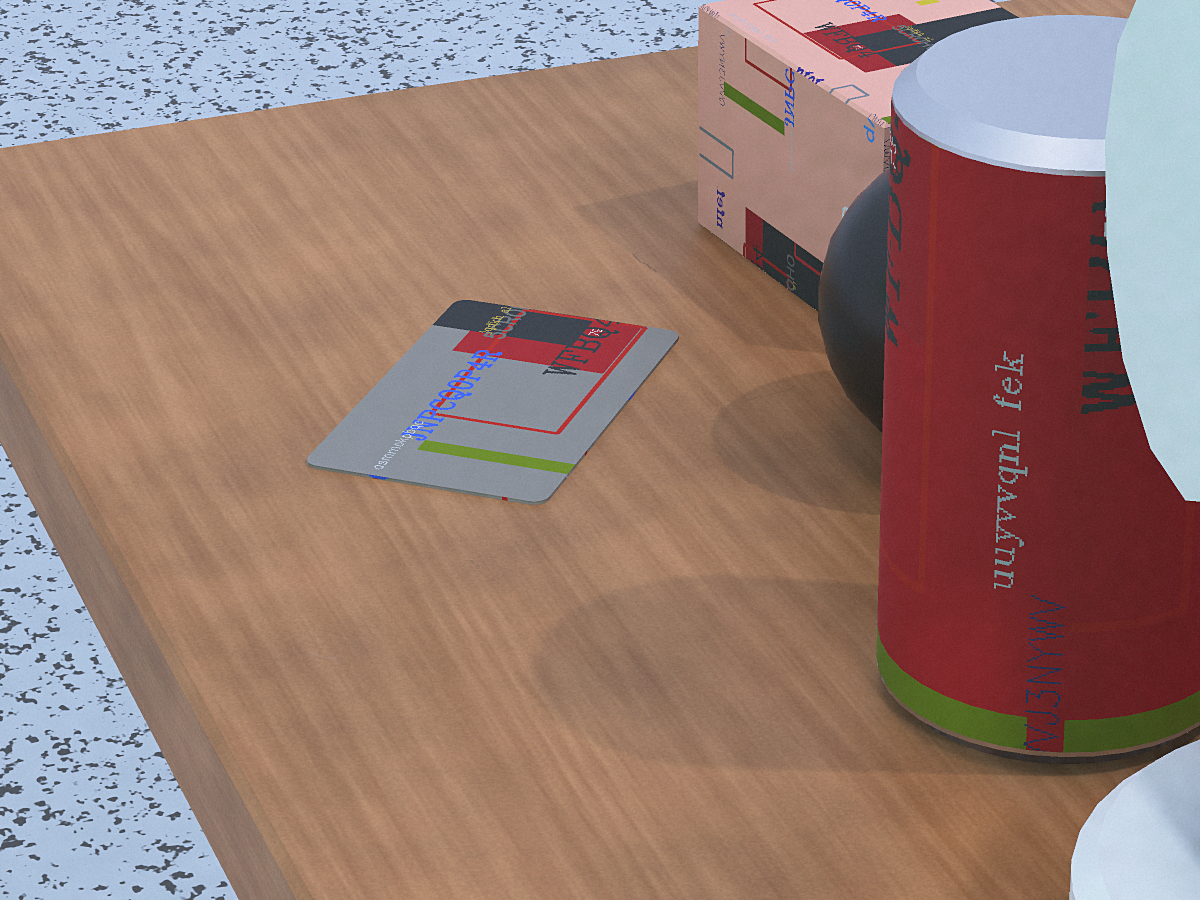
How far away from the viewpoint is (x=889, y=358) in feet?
2.272

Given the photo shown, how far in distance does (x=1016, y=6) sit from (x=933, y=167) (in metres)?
0.394

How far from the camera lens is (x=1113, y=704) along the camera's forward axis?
69.3 centimetres

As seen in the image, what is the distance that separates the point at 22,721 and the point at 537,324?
1.580 meters

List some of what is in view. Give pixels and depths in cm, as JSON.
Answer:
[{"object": "card", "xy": [495, 402], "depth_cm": 83.4}]

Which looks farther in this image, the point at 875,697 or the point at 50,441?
the point at 50,441

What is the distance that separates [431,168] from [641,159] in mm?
52

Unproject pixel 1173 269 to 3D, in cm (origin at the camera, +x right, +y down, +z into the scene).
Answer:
(8.2, -2.6, 55.8)

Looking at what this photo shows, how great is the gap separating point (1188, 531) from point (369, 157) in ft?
1.076

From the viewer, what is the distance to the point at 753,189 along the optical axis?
0.888 metres

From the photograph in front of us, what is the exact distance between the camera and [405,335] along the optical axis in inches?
34.08

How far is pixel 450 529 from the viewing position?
0.785 metres

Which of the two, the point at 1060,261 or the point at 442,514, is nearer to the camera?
the point at 1060,261

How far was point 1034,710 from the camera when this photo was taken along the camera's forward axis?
69.4cm

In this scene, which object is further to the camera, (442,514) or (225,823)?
(442,514)

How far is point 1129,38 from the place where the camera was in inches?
22.40

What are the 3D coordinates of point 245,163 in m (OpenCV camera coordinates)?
(-0.087, -0.070, 0.954)

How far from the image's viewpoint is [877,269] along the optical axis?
2.545 ft
